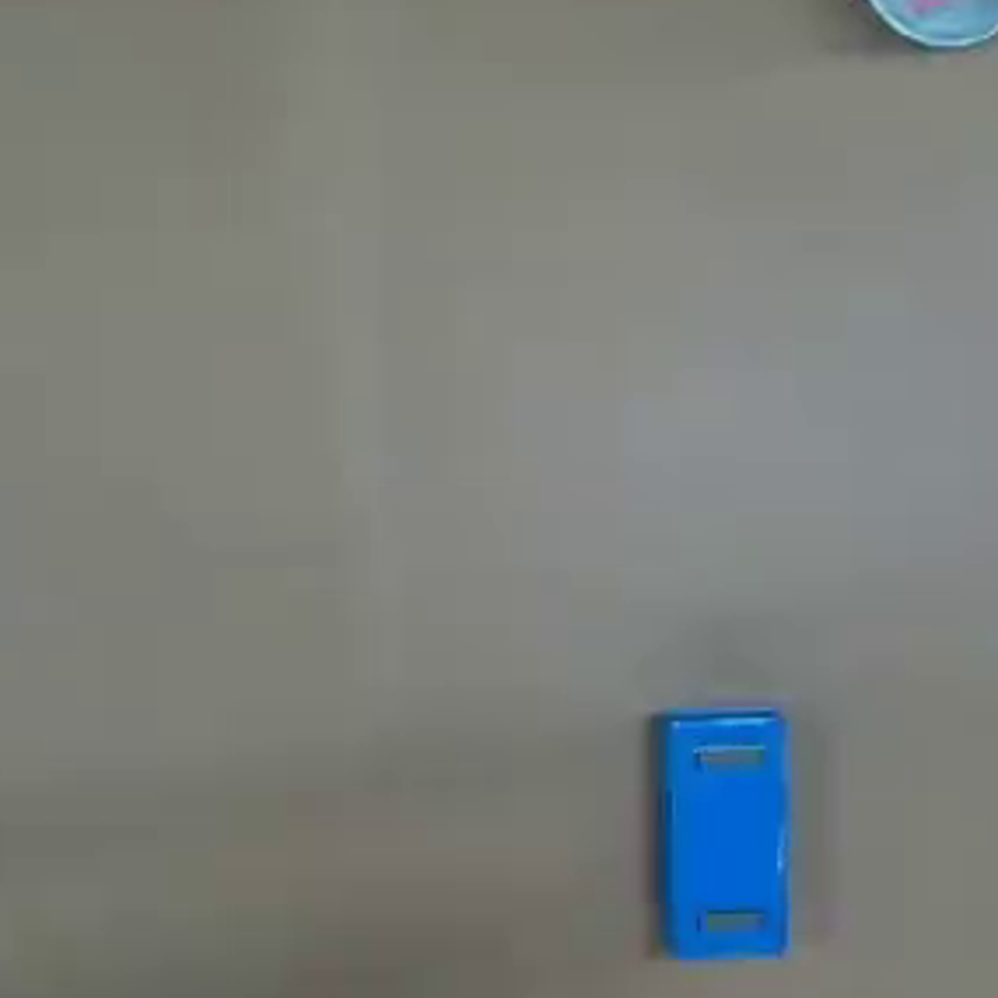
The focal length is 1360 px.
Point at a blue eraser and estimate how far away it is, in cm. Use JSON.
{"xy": [719, 751], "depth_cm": 59.1}
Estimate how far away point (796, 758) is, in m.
0.622
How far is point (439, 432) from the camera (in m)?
0.602
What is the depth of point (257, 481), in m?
0.600
